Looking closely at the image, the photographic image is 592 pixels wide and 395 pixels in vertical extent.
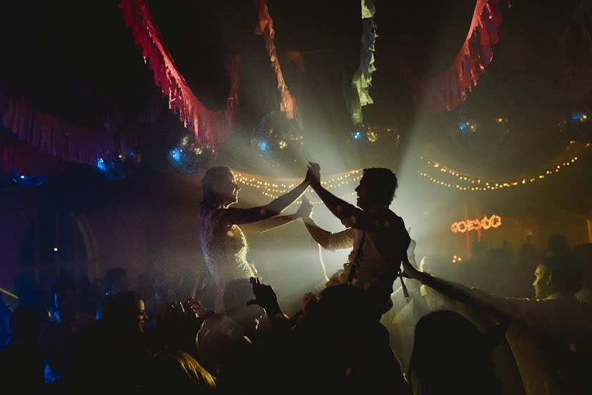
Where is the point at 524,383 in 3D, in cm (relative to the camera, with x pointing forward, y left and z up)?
(340, -174, -141)

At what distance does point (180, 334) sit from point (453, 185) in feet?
31.2

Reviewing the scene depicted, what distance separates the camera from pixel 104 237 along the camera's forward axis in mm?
9182

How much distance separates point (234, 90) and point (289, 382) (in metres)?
5.94

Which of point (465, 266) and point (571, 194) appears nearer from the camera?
point (465, 266)

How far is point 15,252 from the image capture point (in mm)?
8684

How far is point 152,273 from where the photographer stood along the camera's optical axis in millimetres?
8037

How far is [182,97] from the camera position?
5.02 meters

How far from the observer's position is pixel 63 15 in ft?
12.0

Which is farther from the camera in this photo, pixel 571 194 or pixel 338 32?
pixel 571 194

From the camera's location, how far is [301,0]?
6.61 m

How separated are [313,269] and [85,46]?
5.17 meters

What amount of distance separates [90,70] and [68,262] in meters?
5.70

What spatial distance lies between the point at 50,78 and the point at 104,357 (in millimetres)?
3136

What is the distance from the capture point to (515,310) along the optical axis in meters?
3.22

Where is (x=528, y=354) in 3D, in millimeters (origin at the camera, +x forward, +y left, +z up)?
(3299, -1718, -1164)

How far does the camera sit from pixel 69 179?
912cm

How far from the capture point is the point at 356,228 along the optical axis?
10.3 feet

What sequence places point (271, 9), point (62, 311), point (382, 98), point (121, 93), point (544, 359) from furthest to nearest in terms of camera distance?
point (382, 98), point (271, 9), point (121, 93), point (62, 311), point (544, 359)

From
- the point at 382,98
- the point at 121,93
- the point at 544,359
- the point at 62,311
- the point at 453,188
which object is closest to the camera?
the point at 544,359

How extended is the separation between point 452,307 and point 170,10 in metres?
5.34

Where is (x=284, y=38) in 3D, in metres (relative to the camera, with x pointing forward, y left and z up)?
(7.71, 0.20, 2.73)

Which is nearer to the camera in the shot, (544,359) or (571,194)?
(544,359)
